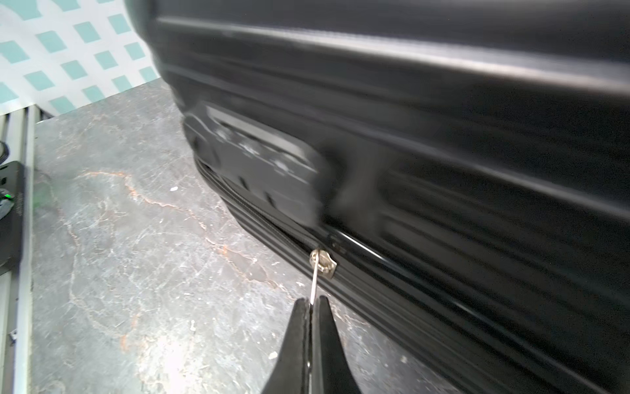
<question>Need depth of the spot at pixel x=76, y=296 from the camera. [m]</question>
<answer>0.22 meters.</answer>
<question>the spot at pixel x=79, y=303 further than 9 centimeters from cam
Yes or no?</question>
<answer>Yes.</answer>
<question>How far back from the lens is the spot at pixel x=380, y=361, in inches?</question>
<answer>7 inches.</answer>
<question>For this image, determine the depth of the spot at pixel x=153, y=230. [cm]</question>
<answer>26 centimeters.</answer>
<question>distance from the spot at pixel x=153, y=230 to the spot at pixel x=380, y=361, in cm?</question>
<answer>27 centimeters.</answer>
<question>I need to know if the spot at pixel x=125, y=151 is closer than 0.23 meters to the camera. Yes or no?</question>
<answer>No.</answer>
